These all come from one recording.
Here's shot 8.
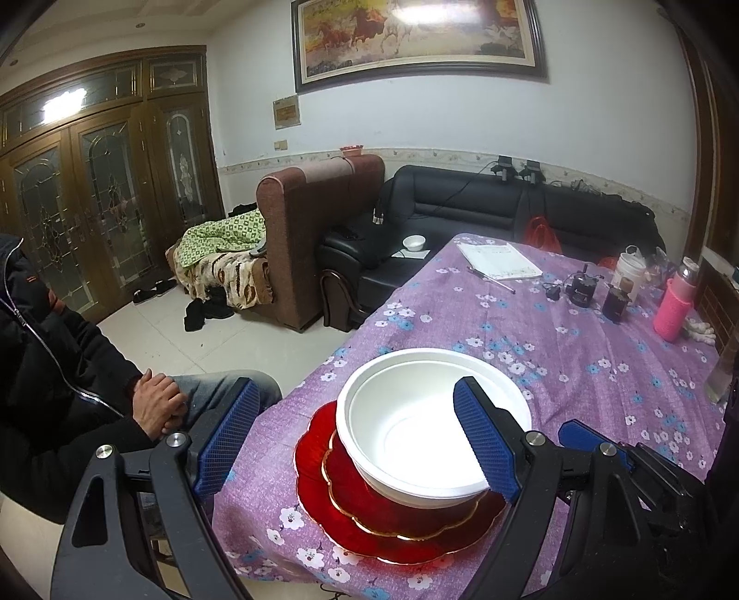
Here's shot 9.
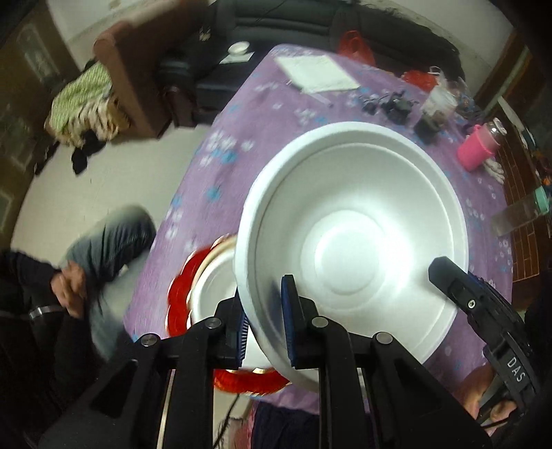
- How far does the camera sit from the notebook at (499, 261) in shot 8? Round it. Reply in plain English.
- Depth: 64 centimeters.
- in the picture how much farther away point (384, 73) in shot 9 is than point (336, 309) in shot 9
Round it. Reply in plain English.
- Looks like 33 centimeters.
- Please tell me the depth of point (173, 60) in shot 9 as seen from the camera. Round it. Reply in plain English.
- Depth: 84 centimeters.
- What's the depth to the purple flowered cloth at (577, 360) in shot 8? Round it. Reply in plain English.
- 35 centimeters from the camera.
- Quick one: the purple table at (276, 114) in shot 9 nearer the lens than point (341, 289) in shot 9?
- no
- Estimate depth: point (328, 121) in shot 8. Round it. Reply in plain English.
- About 191 centimeters from the camera.
